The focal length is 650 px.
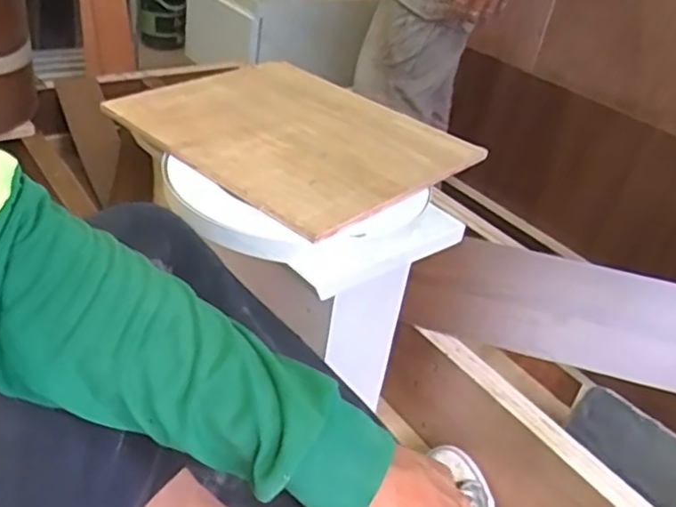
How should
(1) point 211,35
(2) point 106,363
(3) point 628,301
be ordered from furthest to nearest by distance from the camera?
(1) point 211,35
(3) point 628,301
(2) point 106,363

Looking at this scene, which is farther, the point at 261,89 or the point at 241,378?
the point at 261,89

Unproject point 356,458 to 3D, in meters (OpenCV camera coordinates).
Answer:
(0.010, 0.112, 0.356)

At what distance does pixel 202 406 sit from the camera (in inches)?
13.99

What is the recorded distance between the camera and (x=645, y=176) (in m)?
1.246

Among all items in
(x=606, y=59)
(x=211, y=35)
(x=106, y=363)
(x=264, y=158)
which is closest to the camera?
(x=106, y=363)

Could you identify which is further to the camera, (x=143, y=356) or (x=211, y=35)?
(x=211, y=35)

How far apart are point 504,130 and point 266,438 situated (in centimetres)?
127.1

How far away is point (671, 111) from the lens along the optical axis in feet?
3.984

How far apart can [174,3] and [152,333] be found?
2124 mm

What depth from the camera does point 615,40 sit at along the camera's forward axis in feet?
4.118

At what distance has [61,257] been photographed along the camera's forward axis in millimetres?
347

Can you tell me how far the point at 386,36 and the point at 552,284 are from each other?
0.631 m

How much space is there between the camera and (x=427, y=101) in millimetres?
1242

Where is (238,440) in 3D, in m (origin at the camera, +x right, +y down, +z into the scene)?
(-0.055, 0.104, 0.358)

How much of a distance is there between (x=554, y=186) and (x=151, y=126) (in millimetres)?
1012

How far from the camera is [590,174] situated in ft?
4.439

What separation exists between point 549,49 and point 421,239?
85.3 cm

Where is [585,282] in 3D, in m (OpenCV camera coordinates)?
(0.283, 0.033, 0.764)

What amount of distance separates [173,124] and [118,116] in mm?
68

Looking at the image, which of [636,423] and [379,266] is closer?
[379,266]

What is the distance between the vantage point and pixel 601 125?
1261 millimetres

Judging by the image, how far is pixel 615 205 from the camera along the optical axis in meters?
1.333
